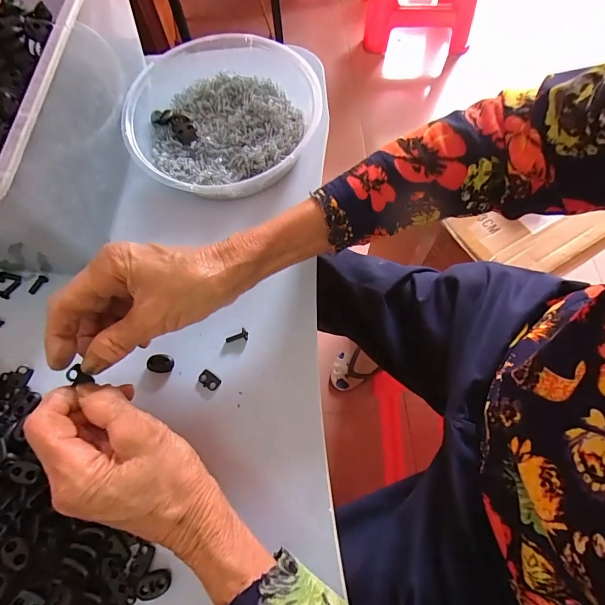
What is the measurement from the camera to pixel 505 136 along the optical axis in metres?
0.259

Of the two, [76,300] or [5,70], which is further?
[5,70]

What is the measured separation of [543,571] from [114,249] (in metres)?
0.394

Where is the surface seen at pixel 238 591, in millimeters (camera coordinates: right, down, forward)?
(-35, 159, 207)

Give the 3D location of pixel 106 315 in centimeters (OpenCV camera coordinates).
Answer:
(-14.2, 1.0, 27.1)

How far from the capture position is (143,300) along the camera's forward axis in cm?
23.0

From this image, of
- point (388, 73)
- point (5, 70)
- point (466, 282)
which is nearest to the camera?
point (5, 70)

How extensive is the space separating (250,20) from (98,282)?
1780 mm

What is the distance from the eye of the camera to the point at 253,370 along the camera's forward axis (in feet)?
1.025

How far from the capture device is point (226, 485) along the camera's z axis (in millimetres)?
270

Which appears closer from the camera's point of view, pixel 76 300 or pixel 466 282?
pixel 76 300

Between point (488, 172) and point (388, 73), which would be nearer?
point (488, 172)

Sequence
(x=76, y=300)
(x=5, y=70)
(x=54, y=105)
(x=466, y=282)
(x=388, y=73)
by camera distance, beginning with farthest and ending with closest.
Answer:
(x=388, y=73) → (x=466, y=282) → (x=5, y=70) → (x=54, y=105) → (x=76, y=300)

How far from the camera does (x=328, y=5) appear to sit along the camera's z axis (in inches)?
64.22

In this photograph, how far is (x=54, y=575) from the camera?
244 mm

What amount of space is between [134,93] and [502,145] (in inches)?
13.34

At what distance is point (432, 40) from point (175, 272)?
5.512 feet

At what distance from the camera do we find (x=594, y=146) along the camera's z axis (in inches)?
9.10

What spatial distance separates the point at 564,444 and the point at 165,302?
29.7 centimetres

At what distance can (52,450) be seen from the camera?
20.4 centimetres

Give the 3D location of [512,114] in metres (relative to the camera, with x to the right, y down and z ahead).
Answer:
(0.145, -0.129, 0.258)

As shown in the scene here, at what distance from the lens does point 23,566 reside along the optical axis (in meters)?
0.239

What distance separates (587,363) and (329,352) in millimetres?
771
